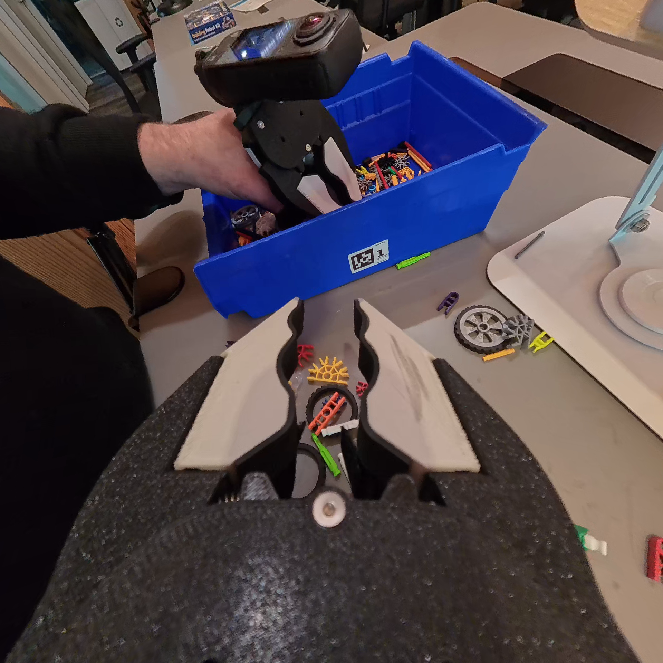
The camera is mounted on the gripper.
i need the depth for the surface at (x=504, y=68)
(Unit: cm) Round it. approx. 43 centimeters
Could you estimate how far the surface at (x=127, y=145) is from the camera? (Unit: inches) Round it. approx. 10 inches
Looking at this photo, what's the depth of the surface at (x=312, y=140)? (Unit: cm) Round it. approx. 24 centimeters
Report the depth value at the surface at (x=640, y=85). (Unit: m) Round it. approx. 0.35 meters
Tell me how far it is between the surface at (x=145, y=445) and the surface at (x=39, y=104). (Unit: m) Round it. approx. 4.85 meters
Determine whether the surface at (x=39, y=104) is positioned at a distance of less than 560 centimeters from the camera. yes
